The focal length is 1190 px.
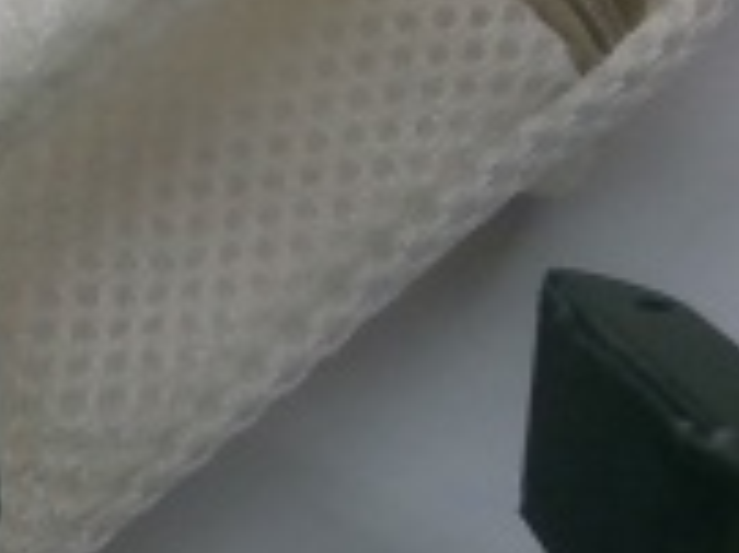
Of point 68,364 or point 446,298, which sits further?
point 446,298

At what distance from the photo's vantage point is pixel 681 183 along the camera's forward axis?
0.18 m

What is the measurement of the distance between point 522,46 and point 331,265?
3.3 centimetres

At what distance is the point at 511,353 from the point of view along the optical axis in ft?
0.54

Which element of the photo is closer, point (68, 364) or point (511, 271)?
point (68, 364)

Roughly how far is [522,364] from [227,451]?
0.04 m

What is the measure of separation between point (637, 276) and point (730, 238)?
1.5 centimetres

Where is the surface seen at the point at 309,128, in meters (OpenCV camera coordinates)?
(-0.007, -0.016, 0.127)

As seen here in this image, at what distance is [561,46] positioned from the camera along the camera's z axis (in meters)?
0.14

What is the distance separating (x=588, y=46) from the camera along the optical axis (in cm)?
13.8

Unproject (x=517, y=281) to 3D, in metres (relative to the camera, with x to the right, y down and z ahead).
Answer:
(0.020, 0.001, 0.172)

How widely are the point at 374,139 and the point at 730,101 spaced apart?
3.21 inches

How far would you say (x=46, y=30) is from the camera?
0.329 feet

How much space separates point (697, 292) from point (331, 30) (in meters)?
0.07

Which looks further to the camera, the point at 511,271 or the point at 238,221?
the point at 511,271

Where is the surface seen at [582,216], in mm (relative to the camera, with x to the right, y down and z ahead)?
(29, -9, 178)

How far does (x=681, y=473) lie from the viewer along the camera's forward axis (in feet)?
0.27

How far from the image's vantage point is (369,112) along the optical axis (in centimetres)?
12.9

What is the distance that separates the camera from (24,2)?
0.10 m

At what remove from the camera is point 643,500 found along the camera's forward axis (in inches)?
3.35

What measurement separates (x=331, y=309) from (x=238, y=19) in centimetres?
3.4
